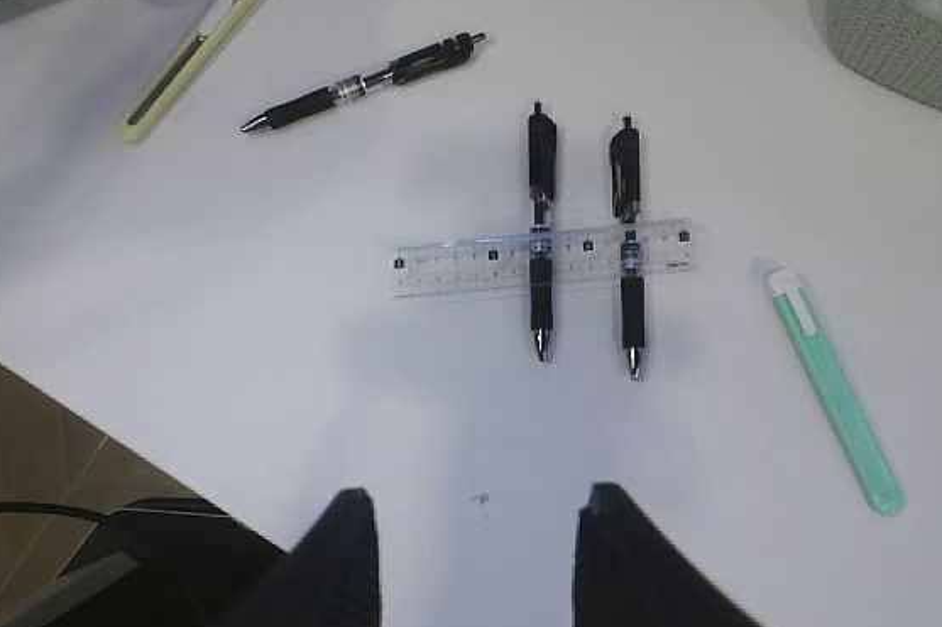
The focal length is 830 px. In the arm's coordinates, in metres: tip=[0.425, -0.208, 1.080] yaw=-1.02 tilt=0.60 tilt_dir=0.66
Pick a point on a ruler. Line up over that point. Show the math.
Ruler: at (469, 266)
Going straight down, the gripper lands at: (502, 486)
Gap right in the picture ≈ -0.017 m
Gap up in the picture ≈ 0.116 m
Picture right, in the arm's axes = (cos(yaw), sin(yaw)) = (cos(-1.02), sin(-1.02)) = (0.523, -0.852)
Picture up, in the arm's axes = (-sin(yaw), cos(yaw)) = (0.852, 0.523)
Move = gap right × picture right + gap up × picture up = -0.017 × (0.523, -0.852) + 0.116 × (0.852, 0.523) = (0.090, 0.075) m
Target = tip + move = (0.425, -0.208) + (0.090, 0.075) = (0.515, -0.133) m
Distance to move = √(0.090² + 0.075²) = 0.117 m
Lined up before the move (within 0.02 m)? 0.117 ≥ 0.02, so no
